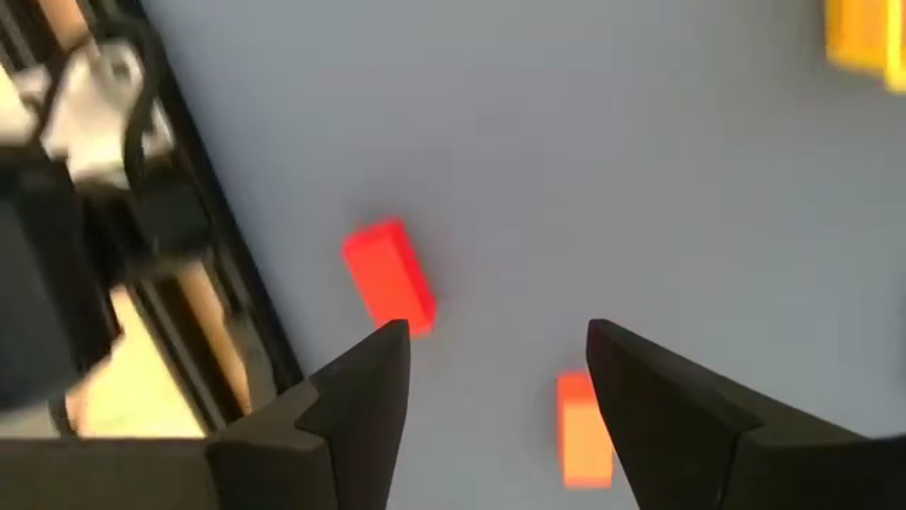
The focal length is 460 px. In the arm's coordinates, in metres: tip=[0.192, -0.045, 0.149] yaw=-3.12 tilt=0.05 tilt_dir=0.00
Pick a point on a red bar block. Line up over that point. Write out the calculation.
Red bar block: at (378, 254)
Going straight down, the gripper lands at: (490, 197)
Offset right in the picture ~ -0.059 m
Offset up in the picture ~ -0.025 m
Picture right, in the arm's axes = (cos(yaw), sin(yaw)) = (cos(-3.12), sin(-3.12)) = (-1.000, -0.022)
Picture up, in the arm's axes = (-sin(yaw), cos(yaw)) = (0.022, -1.000)
Move = offset right * picture right + offset up * picture up = -0.059 * (-1.000, -0.022) + (-0.025) * (0.022, -1.000) = (0.058, 0.026) m
Target = tip + move = (0.192, -0.045) + (0.058, 0.026) = (0.250, -0.019) m
Distance to move = sqrt(0.058**2 + 0.026**2) = 0.064 m
Lined up before the move (within 0.02 m)? 0.064 >= 0.02, so no
